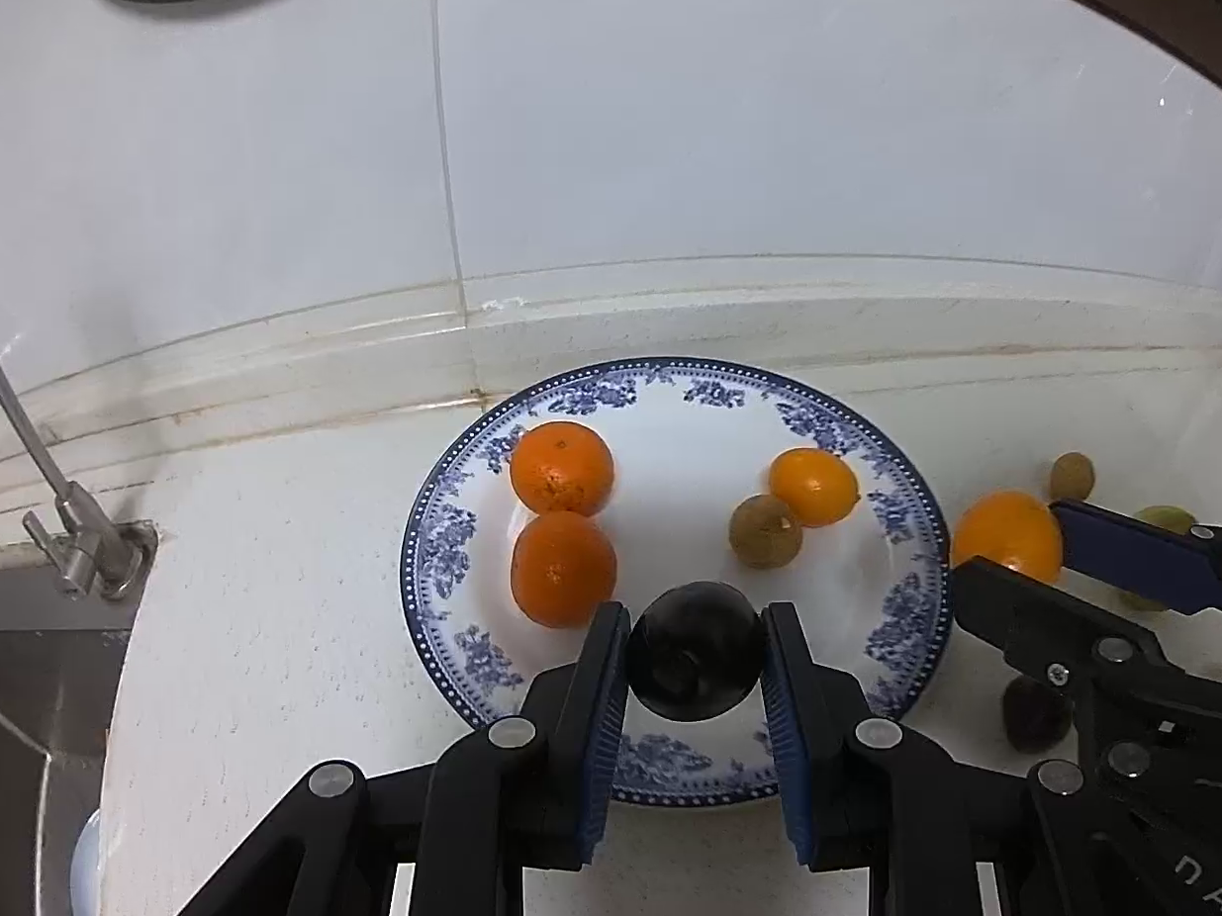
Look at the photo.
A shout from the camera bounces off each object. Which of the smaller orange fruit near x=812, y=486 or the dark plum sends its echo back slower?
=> The smaller orange fruit.
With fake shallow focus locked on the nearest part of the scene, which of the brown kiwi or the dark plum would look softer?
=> The brown kiwi.
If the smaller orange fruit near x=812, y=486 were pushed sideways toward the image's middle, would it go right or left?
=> Left.
